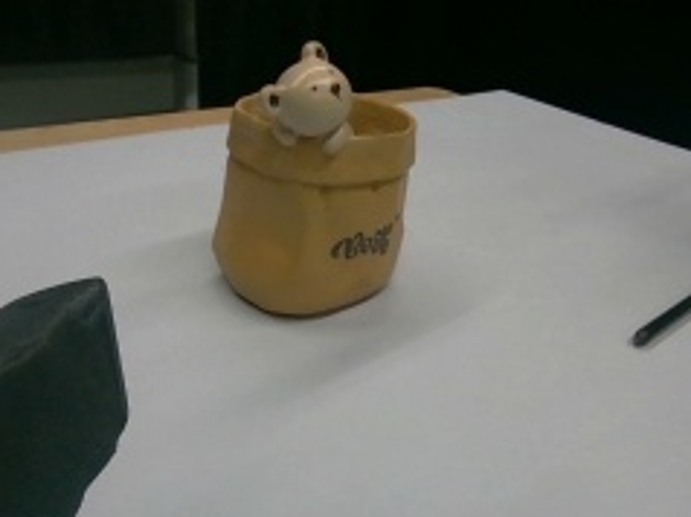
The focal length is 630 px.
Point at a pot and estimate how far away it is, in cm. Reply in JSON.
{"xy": [312, 207], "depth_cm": 24.4}
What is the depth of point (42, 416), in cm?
6.8
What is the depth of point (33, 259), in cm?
28.4
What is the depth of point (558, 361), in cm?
27.0
